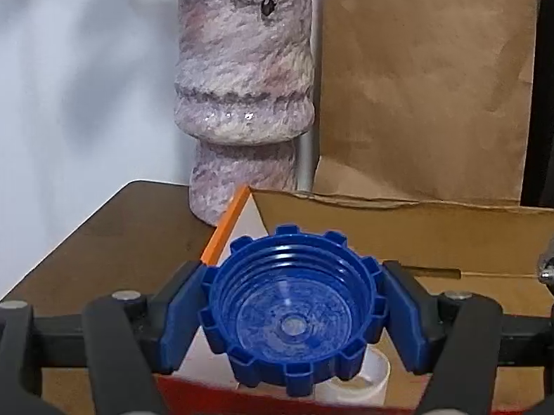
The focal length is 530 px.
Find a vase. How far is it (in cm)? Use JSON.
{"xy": [245, 66], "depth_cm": 43.1}
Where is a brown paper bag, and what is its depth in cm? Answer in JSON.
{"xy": [428, 47], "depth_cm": 46.1}
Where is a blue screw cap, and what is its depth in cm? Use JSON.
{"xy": [295, 307], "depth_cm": 14.2}
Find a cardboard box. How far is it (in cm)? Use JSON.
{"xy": [455, 246], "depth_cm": 42.7}
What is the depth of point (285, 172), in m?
0.502
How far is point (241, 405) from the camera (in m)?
0.217
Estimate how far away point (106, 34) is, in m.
0.583
